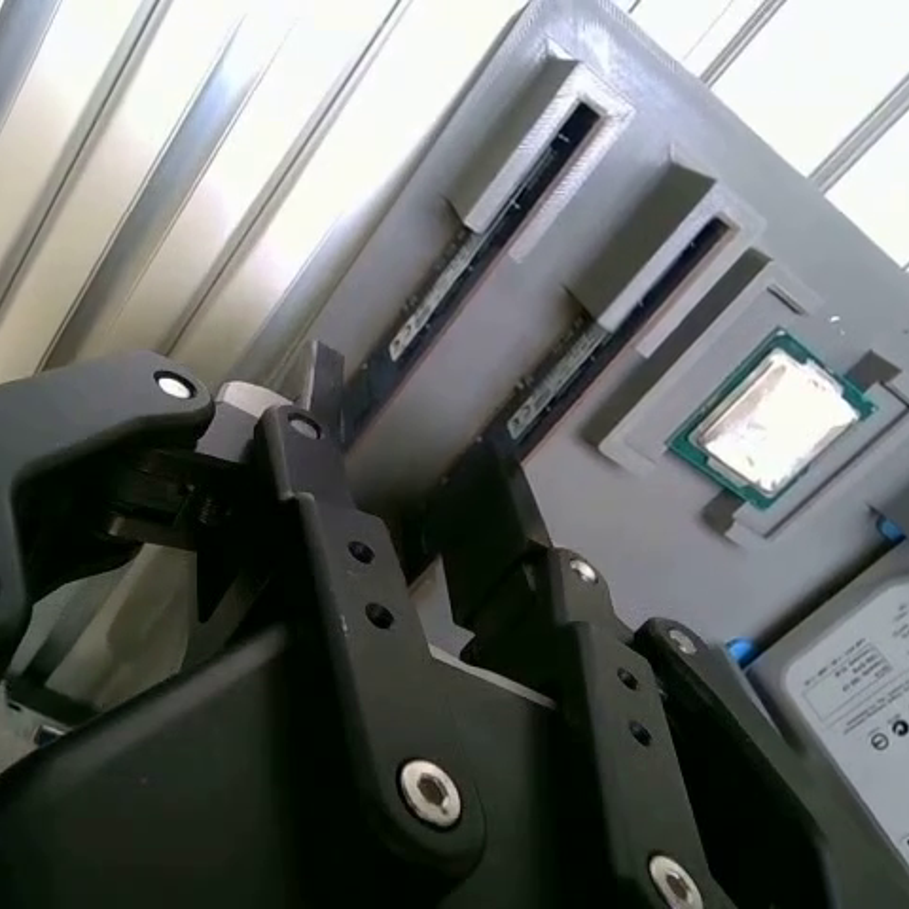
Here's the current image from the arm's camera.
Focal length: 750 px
> How much jaw opening does the square silver processor chip require?
Options: 1.9 cm | 3.2 cm
3.2 cm
> Say the depth of the square silver processor chip.
Options: 12.7 cm | 25.9 cm | 37.0 cm | 18.2 cm
18.2 cm
